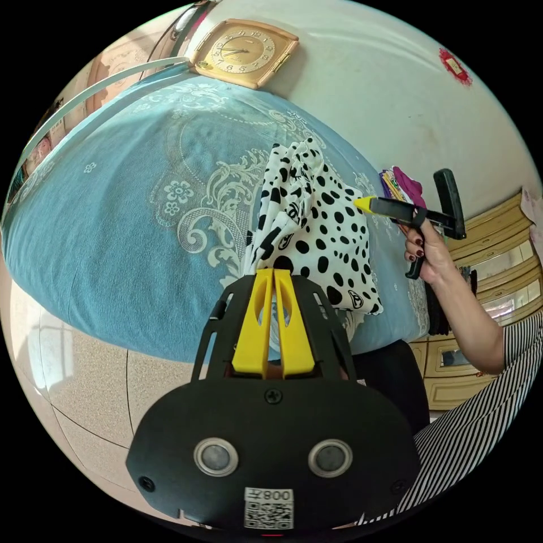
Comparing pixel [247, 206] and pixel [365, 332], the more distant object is pixel [365, 332].
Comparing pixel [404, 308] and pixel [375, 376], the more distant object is pixel [404, 308].
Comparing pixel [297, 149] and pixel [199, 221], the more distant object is pixel [297, 149].
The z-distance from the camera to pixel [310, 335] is seven centimetres.
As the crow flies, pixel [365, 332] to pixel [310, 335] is thirty centimetres.
